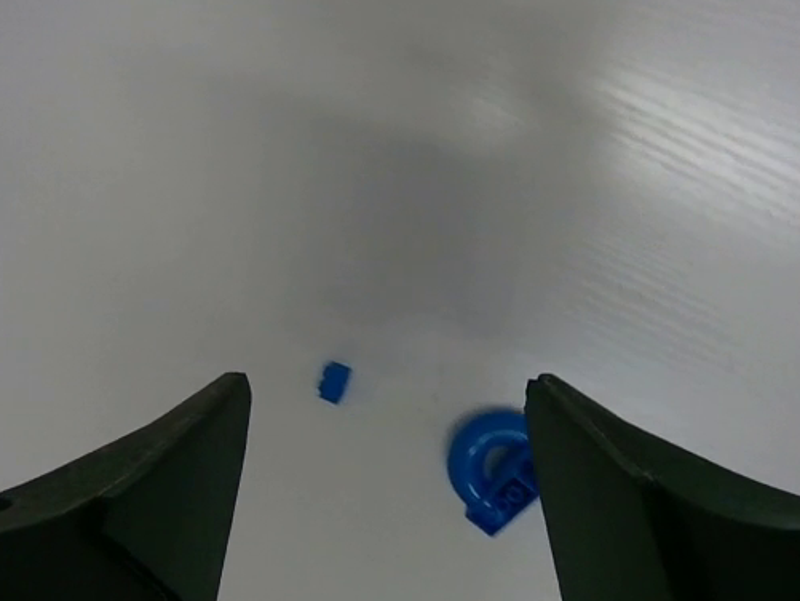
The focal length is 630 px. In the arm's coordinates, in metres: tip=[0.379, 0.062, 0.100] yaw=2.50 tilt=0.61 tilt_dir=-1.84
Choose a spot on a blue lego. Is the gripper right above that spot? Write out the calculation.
Blue lego: at (334, 381)
Going straight down, the gripper lands at: (456, 269)
Gap right in the image ≈ -0.051 m
Gap up in the image ≈ -0.053 m
Image right, in the arm's axes = (cos(yaw), sin(yaw)) = (cos(2.50), sin(2.50)) = (-0.801, 0.598)
Image up, in the arm's axes = (-sin(yaw), cos(yaw)) = (-0.598, -0.801)
Move = gap right * image right + gap up * image up = -0.051 * (-0.801, 0.598) + (-0.053) * (-0.598, -0.801) = (0.073, 0.012) m
Goal = tip + move = (0.379, 0.062) + (0.073, 0.012) = (0.452, 0.074) m
Distance to move = sqrt(0.073^2 + 0.012^2) = 0.074 m
Lined up (within 0.02 m)? 0.074 >= 0.02, so no
